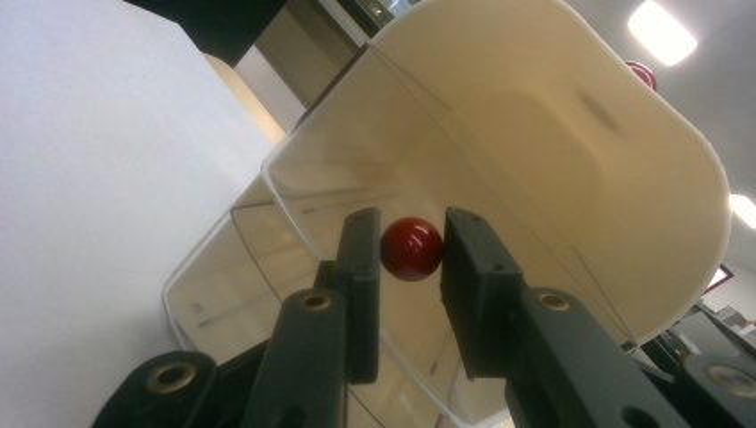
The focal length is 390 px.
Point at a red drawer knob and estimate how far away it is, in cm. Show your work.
Pixel: (410, 248)
Edge pixels: (411, 218), (411, 280)
Size in pixels = 280 - 218 = 62 px
Actual size: about 1.4 cm
Depth = focal length * actual size / size in pixels = 390 * 1.4 / 62 = 8.8 cm
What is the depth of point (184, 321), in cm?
17.5
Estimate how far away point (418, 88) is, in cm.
18.6
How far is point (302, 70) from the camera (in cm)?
173.1
